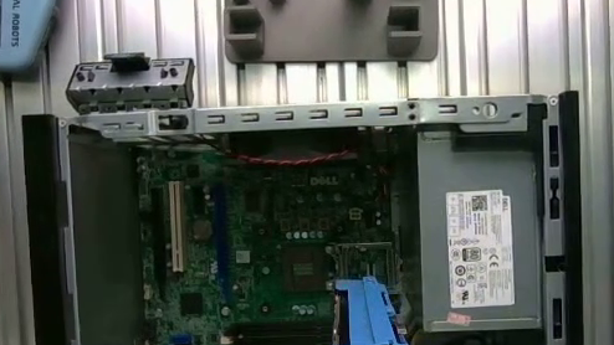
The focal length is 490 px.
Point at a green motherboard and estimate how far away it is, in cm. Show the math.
Location: (249, 242)
Opposite edges: (143, 270), (397, 267)
Size in pixels = sqrt((397 - 143)^2 + (270 - 267)^2) = 254 px
True size ≈ 24.6 cm
Distance = focal length * true size / size in pixels = 490 * 24.6 / 254 = 47.5 cm
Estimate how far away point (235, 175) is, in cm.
47.3
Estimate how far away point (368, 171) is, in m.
0.47
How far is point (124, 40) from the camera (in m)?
0.49
